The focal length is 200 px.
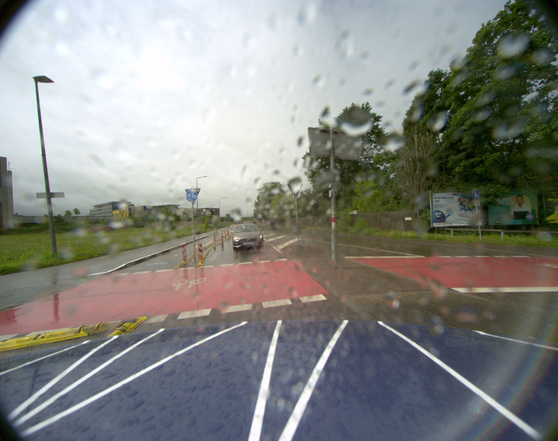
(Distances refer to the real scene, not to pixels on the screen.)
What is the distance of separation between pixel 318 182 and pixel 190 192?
27.8m

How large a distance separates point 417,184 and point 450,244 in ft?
17.7

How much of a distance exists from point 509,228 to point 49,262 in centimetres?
2898

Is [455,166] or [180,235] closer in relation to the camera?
[455,166]

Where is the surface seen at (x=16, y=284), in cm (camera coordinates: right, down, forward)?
(-836, 196, 620)

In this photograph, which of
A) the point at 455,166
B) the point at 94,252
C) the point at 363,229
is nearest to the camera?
the point at 94,252

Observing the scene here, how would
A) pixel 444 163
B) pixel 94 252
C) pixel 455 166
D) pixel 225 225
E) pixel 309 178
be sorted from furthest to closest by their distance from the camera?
1. pixel 225 225
2. pixel 309 178
3. pixel 444 163
4. pixel 455 166
5. pixel 94 252

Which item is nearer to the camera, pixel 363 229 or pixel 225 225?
pixel 363 229

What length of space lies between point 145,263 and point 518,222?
80.9 ft

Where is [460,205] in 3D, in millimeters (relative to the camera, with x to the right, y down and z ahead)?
(13112, -1231, 14242)

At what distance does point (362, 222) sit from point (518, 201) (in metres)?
10.9

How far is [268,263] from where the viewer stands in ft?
24.8

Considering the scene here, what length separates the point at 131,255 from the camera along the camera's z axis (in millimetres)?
11048

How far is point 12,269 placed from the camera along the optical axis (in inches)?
284

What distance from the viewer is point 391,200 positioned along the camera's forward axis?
19613 millimetres

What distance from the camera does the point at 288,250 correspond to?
375 inches

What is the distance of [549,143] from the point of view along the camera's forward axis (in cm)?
1092

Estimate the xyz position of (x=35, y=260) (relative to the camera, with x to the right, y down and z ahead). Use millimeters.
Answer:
(-10589, 1652, 8491)

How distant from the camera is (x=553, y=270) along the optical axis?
19.4ft

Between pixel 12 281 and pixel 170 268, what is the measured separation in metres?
4.75

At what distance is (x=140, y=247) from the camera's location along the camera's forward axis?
1345 centimetres

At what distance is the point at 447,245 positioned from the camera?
35.2 ft

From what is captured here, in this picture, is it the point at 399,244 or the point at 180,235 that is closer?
the point at 399,244
